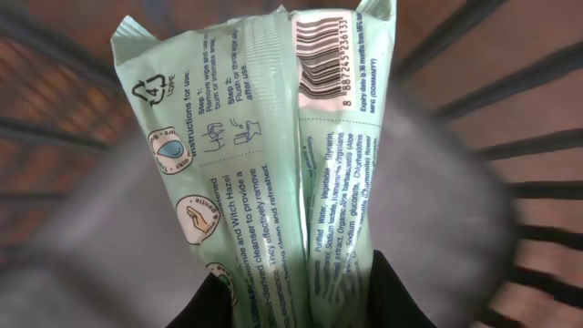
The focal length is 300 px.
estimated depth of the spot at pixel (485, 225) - 19.3 cm.
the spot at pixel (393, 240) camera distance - 19.8 cm.
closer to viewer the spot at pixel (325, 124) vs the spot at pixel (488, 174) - The spot at pixel (325, 124).
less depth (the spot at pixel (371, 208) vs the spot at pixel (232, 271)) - The spot at pixel (232, 271).
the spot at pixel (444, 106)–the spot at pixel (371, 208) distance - 7.8 cm.
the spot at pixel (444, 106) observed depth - 16.5 cm.
